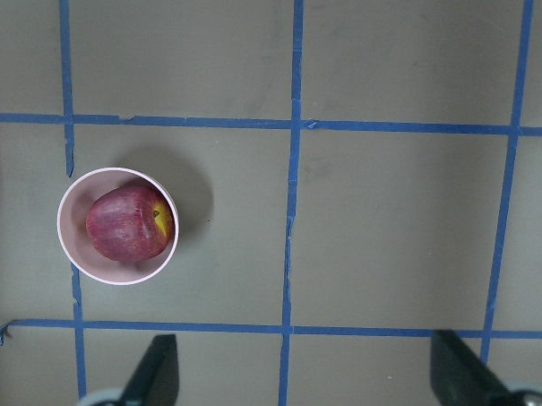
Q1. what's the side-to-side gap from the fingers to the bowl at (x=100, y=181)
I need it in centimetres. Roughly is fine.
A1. 19 centimetres left

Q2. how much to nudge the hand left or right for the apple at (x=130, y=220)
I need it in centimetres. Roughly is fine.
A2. 15 centimetres left

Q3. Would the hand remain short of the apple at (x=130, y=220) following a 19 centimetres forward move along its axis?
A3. Yes

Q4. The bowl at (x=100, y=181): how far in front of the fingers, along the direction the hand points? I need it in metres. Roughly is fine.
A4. Approx. 0.28 metres

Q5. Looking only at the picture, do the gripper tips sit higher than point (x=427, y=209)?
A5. No

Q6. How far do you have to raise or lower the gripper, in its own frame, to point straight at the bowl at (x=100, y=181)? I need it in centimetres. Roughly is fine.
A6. 4 centimetres up

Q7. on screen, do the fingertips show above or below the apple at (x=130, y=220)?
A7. Below

